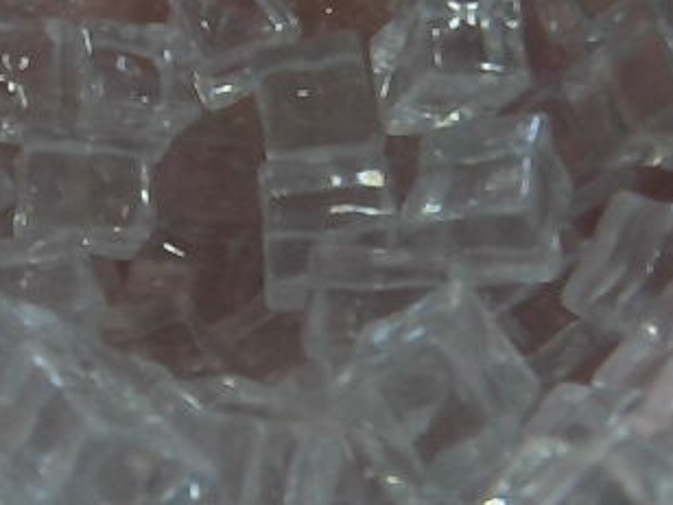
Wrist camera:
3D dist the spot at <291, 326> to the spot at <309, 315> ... 1.3 centimetres
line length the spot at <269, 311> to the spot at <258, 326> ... 0.3 centimetres
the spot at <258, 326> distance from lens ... 18.5 centimetres
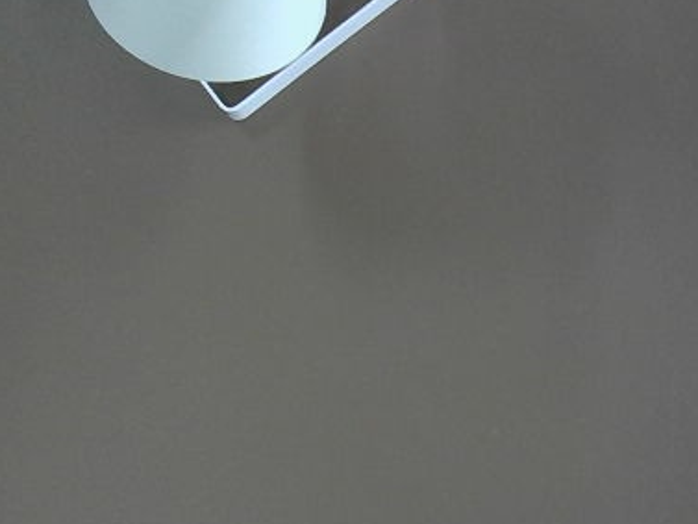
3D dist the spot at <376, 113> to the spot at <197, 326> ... 10.1 centimetres
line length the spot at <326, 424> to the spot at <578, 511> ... 9.5 centimetres
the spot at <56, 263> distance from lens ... 31.9 centimetres
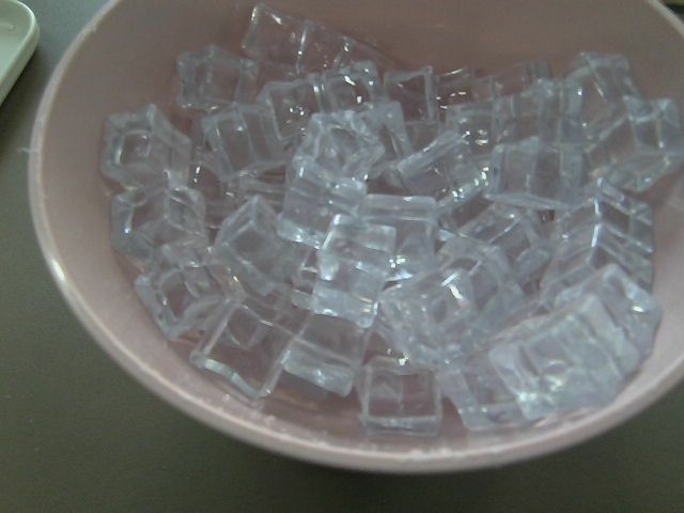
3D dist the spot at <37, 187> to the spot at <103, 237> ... 2.5 centimetres
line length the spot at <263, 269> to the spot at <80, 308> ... 6.0 centimetres
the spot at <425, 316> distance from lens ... 14.6 centimetres
